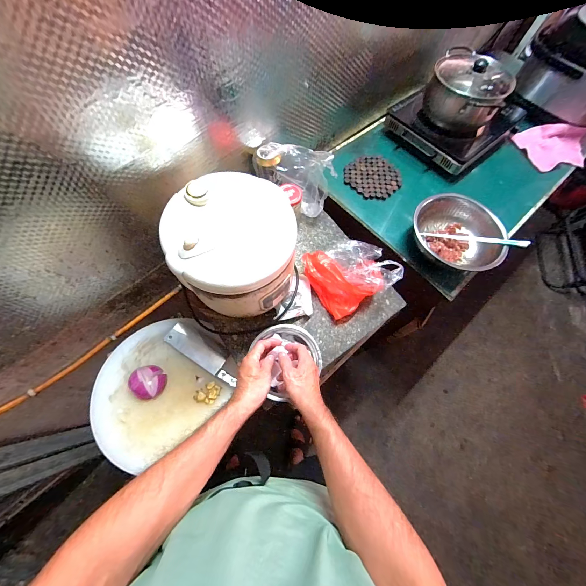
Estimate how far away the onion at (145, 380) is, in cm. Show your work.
Edge pixels: (127, 382), (166, 382)
Actual size ≈ 9.5 cm
Apparent size = 166 − 127 = 39 px
Focal length ≈ 260 px
Distance from the camera = focal length × actual size / apparent size = 260 × 9.5 / 39 = 63.3 cm
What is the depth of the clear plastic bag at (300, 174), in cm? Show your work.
Edge pixels: (256, 174), (336, 174)
Actual size ≈ 21.3 cm
Apparent size = 336 − 256 = 80 px
Distance from the camera = focal length × actual size / apparent size = 260 × 21.3 / 80 = 69.2 cm
